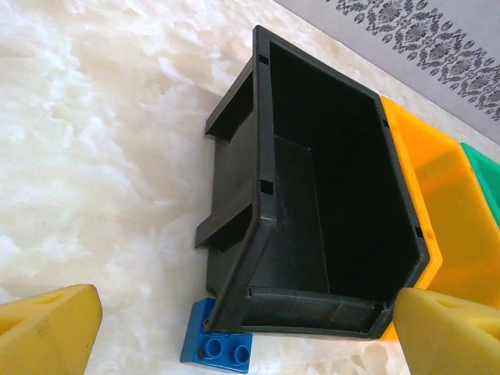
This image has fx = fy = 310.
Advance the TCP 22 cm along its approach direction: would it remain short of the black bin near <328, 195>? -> No
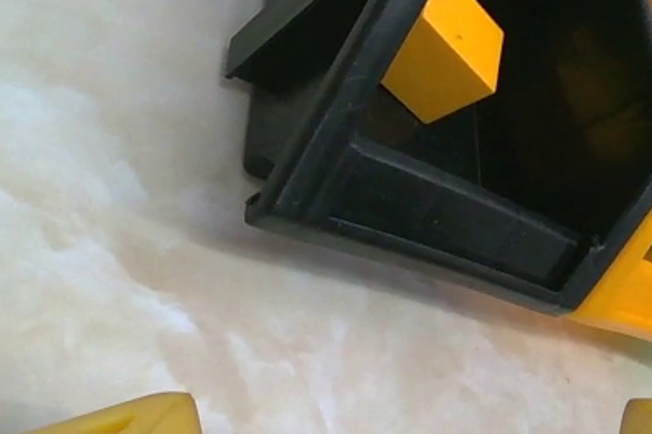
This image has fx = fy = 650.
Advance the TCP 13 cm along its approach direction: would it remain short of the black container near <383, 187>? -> No
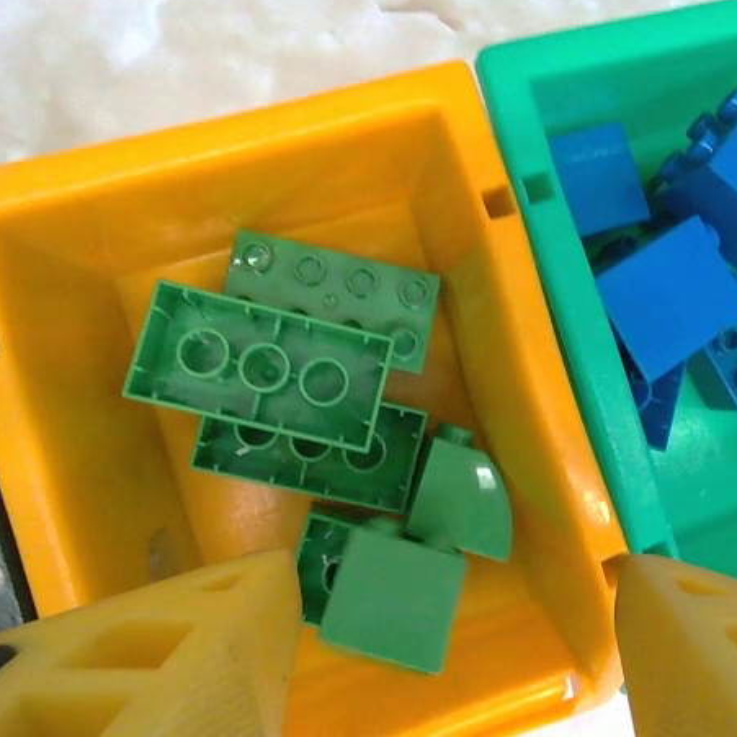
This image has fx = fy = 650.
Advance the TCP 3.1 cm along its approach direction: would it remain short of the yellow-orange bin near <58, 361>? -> Yes
